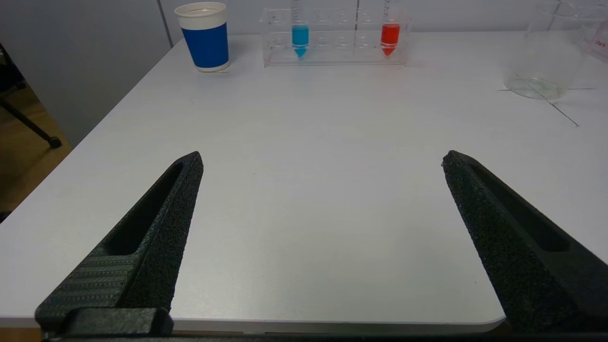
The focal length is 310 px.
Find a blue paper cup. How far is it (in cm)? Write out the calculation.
Position in the image: (201, 15)
Edges: (185, 38), (227, 35)
Span in the image = √((227 − 185)² + (38 − 35)²) = 42 px
Actual span ≈ 6.4 cm
Distance = focal length × actual span ÷ span in the image = 310 × 6.4 ÷ 42 = 47.2 cm
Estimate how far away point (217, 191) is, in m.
0.300
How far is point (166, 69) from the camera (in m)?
0.527
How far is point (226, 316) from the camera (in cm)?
20.9
